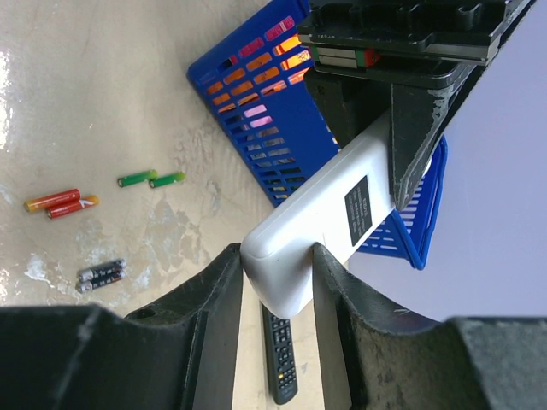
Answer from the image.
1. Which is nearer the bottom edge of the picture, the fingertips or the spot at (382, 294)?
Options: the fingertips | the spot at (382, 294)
the spot at (382, 294)
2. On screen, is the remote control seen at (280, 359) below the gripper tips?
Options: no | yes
yes
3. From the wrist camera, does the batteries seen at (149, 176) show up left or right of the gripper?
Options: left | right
left
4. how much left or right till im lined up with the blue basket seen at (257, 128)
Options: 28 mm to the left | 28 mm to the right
28 mm to the left
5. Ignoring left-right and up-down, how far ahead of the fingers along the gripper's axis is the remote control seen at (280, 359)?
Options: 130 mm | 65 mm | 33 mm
65 mm
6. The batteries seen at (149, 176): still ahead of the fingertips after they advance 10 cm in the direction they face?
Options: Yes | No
Yes
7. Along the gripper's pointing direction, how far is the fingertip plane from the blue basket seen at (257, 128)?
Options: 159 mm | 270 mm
270 mm
